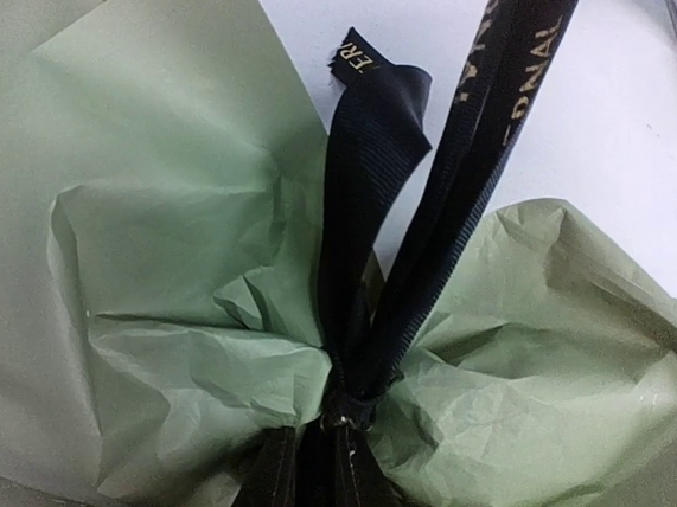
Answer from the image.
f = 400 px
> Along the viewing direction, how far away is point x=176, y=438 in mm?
The depth of point x=176, y=438 is 89 mm.
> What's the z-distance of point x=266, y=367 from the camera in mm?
In camera coordinates, point x=266, y=367 has a depth of 91 mm.
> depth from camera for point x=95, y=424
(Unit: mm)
The distance from the camera to point x=95, y=424 comes out to 110 mm.
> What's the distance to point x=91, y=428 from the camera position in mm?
The z-distance from the camera to point x=91, y=428 is 113 mm.
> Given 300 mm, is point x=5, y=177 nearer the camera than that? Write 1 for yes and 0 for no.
1
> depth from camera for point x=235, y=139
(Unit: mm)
Point x=235, y=139 is at a depth of 125 mm.
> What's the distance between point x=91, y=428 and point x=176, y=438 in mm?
Measured point to point, point x=91, y=428 and point x=176, y=438 are 52 mm apart.
